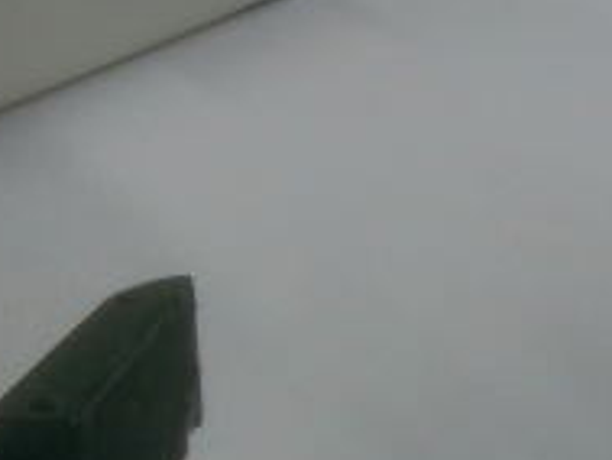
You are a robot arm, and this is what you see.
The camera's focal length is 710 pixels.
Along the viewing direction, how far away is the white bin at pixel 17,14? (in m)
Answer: About 0.328 m
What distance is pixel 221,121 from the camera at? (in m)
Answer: About 0.325 m
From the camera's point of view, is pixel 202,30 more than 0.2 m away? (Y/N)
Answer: Y
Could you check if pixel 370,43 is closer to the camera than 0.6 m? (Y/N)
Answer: Y
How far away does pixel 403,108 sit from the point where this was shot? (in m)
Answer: About 0.317 m
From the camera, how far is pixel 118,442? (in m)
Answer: About 0.073 m
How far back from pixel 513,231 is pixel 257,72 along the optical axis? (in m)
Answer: About 0.097 m
